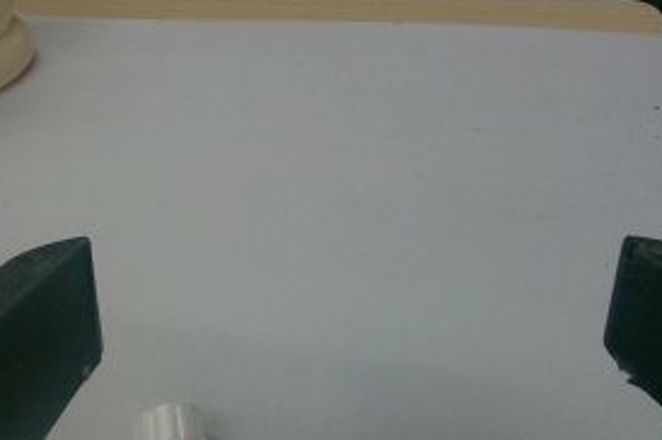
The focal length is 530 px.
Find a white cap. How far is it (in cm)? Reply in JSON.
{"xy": [167, 421], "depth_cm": 18.1}
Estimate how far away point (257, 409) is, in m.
0.204
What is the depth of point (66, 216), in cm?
28.9
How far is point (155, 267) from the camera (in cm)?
25.8
